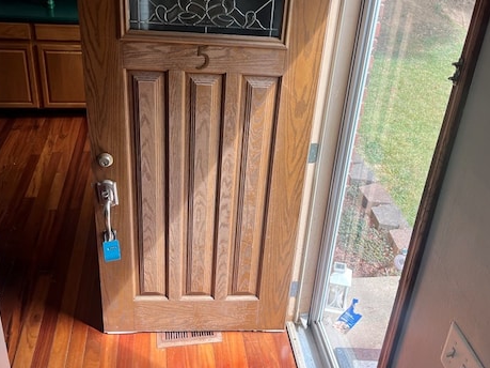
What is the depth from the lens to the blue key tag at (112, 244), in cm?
206.8
